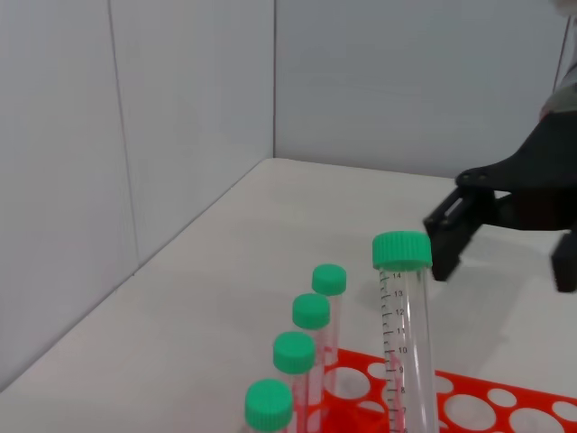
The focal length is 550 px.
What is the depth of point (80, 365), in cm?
41.9
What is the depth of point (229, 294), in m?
0.510
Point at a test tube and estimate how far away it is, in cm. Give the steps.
Position in the image: (269, 396)
Opposite edges: (245, 405), (292, 405)
Size in the image = 292 - 245 = 47 px
True size: about 2.0 cm
Distance = focal length * true size / size in the image = 550 * 2.0 / 47 = 23.4 cm
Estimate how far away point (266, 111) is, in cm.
79.9
